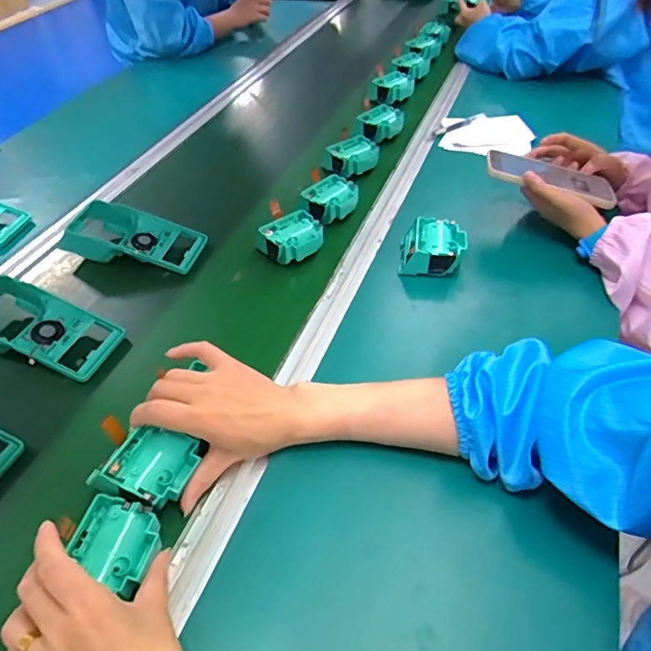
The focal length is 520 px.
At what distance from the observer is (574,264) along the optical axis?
25.90 inches

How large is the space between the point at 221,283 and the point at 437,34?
987 millimetres

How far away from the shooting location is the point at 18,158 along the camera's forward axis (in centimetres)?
187.6

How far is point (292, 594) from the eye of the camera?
0.402 m

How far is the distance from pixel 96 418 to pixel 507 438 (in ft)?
1.336

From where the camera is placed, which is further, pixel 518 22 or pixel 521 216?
pixel 518 22

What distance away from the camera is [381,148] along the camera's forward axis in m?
0.895

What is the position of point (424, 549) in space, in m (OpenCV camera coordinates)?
(0.079, 0.180, 0.419)

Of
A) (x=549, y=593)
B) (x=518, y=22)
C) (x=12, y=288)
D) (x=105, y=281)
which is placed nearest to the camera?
(x=549, y=593)

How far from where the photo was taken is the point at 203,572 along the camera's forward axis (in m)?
0.418

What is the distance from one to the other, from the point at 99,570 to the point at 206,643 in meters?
0.098

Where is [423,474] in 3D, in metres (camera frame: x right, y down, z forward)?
(0.088, 0.133, 0.469)

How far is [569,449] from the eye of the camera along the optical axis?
377mm

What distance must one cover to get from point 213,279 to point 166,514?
12.85 inches

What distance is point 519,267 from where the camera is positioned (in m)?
0.672

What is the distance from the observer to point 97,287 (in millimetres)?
719

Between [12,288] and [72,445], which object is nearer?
[72,445]

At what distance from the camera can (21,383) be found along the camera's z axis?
58.5 centimetres

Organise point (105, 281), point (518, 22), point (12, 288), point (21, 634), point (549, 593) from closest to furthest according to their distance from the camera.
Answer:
point (21, 634) < point (549, 593) < point (12, 288) < point (105, 281) < point (518, 22)

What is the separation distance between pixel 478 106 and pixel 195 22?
757mm

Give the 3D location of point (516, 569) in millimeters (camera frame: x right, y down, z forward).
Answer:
(150, 191, 409)

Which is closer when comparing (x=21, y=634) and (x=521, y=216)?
(x=21, y=634)

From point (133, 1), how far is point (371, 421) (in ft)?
4.284
